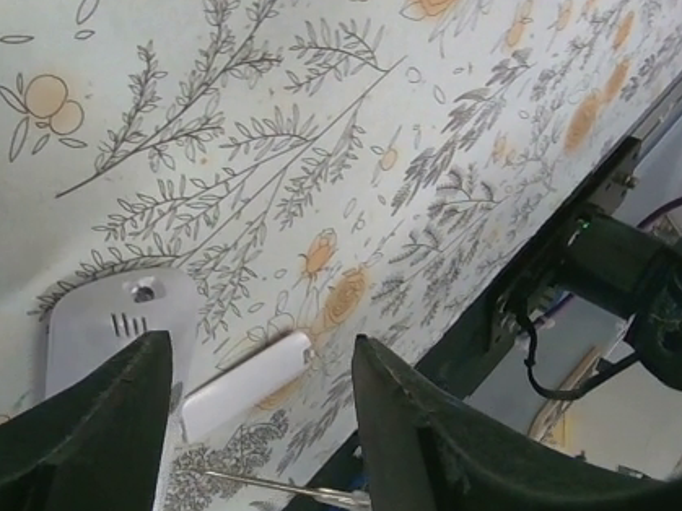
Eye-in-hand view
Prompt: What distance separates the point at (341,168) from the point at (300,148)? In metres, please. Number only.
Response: 0.027

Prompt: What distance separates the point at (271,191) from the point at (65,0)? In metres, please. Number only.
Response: 0.094

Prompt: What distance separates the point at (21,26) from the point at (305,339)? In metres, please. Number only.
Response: 0.166

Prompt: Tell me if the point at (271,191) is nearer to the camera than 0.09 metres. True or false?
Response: false

